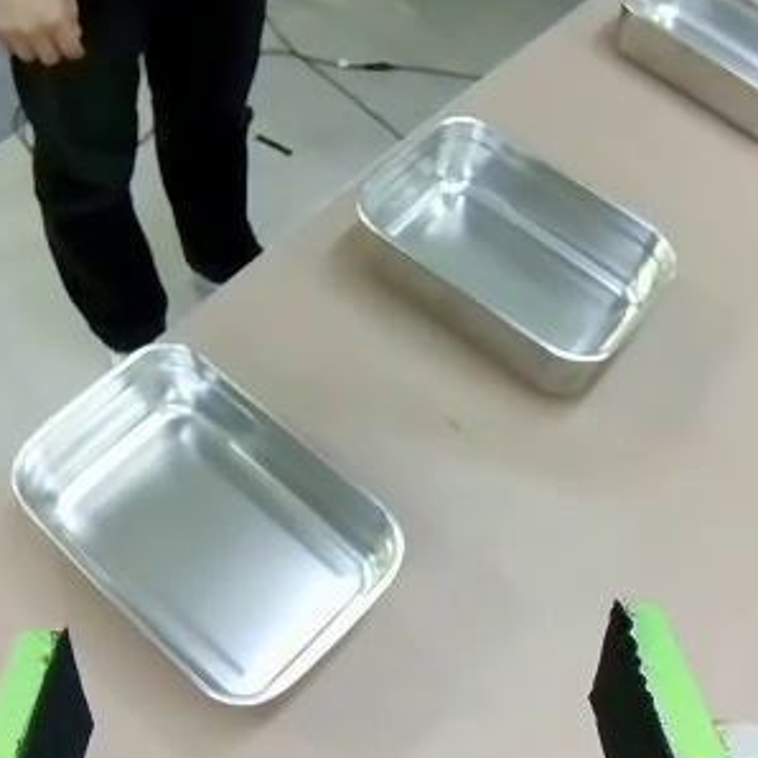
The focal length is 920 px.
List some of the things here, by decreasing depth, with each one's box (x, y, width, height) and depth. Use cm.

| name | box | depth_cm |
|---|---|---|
| metal tray | [359, 117, 318, 277] | 59.3 |
| metal tray | [13, 343, 391, 362] | 49.8 |

